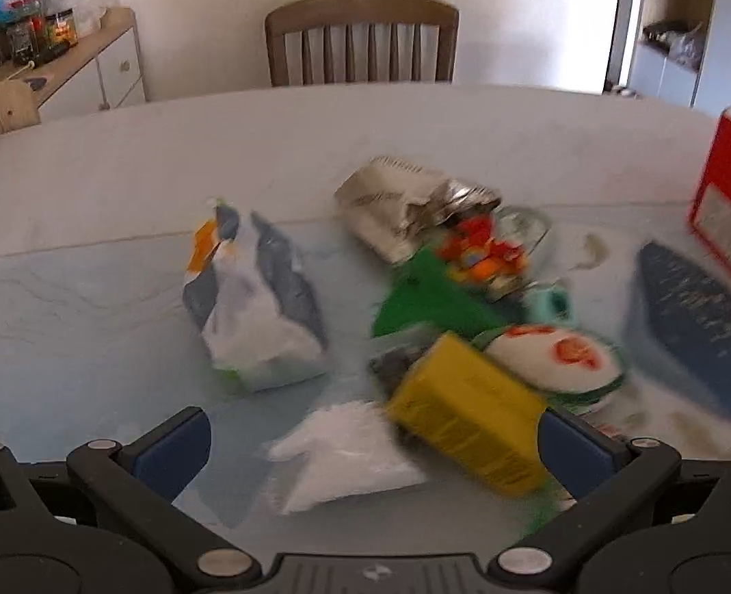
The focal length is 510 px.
From where this photo was taken, how far away is the green packet at (429, 299)? I need it in inches. Number only. -> 11.6
Find a blue-and-white bag. Give the pixel, then the depth in inches. -> (251, 306), 8.7 inches
Find a cluttered sideboard and give the pixel. -> (94, 53)
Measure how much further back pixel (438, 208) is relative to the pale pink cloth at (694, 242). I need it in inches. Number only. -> Pale pink cloth not found
